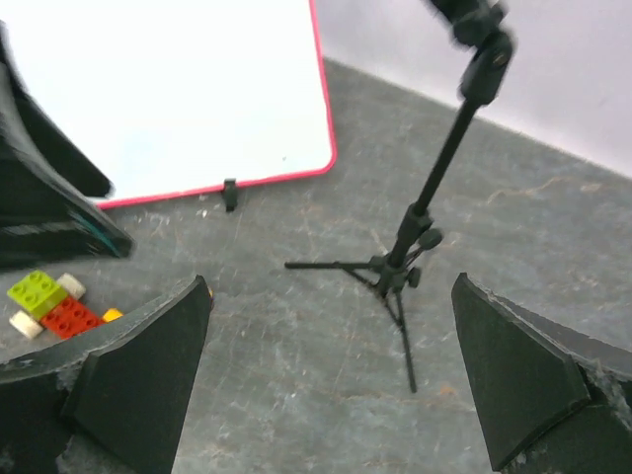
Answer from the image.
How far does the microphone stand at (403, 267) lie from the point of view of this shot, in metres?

0.409

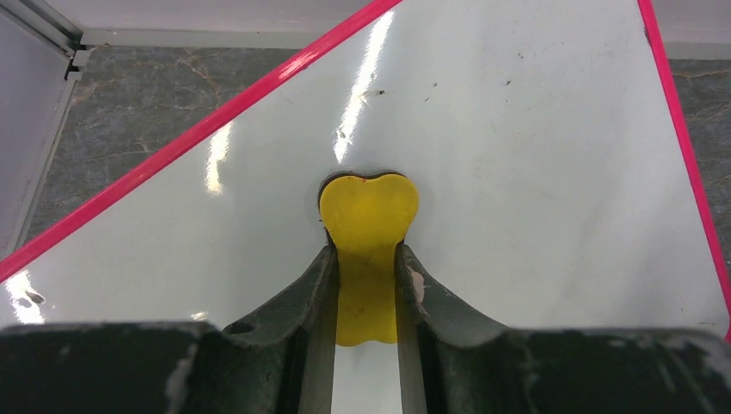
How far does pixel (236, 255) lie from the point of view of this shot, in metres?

0.144

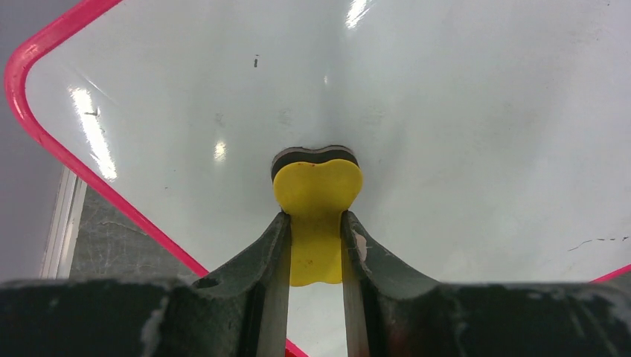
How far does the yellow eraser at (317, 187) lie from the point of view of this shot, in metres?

0.137

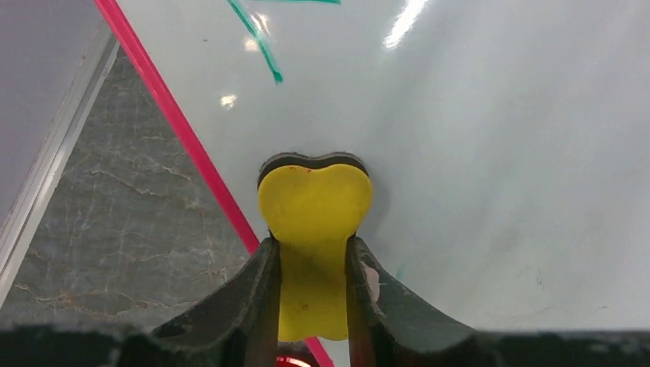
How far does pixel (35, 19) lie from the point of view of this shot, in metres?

0.351

